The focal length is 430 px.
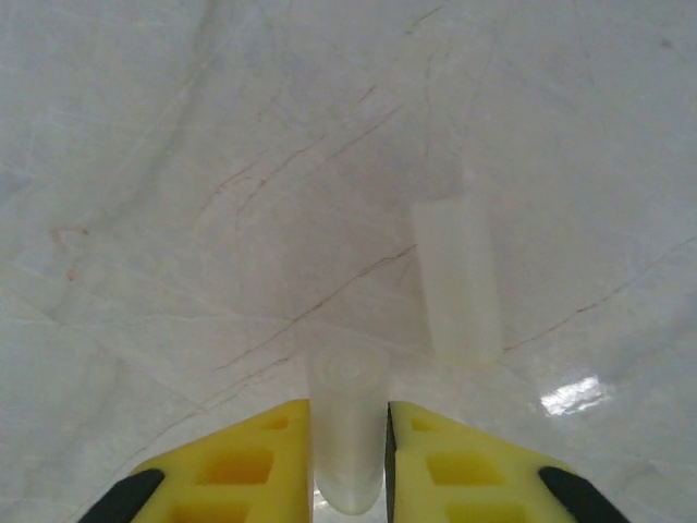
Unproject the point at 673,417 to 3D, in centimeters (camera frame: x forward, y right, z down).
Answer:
(10.2, 7.9, 3.7)

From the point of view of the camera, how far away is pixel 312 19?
0.091m

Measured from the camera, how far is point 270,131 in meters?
0.097

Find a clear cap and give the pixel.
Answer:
[349, 418]

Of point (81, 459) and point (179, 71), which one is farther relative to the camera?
point (81, 459)

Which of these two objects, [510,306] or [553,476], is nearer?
[553,476]

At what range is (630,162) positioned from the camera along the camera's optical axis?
9.1cm

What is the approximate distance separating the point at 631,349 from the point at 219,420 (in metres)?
0.105

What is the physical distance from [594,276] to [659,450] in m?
0.048

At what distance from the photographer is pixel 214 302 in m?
0.108

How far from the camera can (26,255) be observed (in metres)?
0.111

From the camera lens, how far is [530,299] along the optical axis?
99 mm

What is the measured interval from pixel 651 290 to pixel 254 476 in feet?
0.305

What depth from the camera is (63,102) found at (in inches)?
3.97

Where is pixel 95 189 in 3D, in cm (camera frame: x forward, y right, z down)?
(10.5, -6.1, -1.8)

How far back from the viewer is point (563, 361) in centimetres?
10.2

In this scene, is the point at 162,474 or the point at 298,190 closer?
the point at 162,474

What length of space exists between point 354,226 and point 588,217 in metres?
0.052
